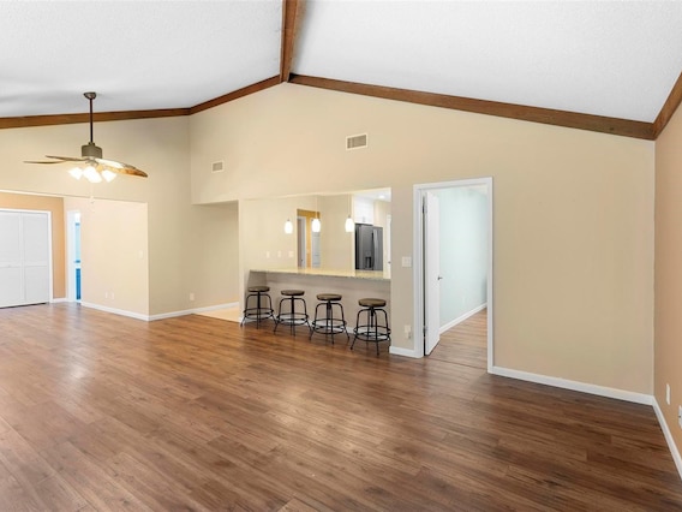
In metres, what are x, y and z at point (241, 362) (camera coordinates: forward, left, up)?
(4.51, 1.18, -1.27)

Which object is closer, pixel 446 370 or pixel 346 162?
pixel 446 370

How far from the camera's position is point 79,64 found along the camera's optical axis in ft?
12.2

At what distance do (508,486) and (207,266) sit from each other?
6758 mm

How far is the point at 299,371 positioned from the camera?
13.7 feet

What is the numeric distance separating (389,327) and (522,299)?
206cm

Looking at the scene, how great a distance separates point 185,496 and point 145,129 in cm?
636

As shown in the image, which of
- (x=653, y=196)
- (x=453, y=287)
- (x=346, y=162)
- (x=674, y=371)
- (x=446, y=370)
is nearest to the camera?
(x=674, y=371)

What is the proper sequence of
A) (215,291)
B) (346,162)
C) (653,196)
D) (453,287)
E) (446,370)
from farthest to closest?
(215,291) > (453,287) > (346,162) > (446,370) > (653,196)

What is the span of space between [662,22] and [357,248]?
268 inches

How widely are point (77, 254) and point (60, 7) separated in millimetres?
8663

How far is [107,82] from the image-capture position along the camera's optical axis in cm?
441

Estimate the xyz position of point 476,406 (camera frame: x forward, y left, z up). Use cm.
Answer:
(326, -117, -130)

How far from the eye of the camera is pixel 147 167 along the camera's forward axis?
22.2 ft

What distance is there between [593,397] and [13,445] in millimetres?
4679

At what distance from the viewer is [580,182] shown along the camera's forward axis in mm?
3527

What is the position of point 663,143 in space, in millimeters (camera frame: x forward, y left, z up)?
(2898, -2494, 868)

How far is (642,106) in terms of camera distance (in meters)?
2.86

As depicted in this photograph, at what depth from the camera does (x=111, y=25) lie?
3.09m

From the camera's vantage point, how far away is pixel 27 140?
534 cm

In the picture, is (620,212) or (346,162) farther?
(346,162)

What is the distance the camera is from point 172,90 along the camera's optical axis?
5.49 metres

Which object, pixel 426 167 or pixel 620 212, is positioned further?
pixel 426 167
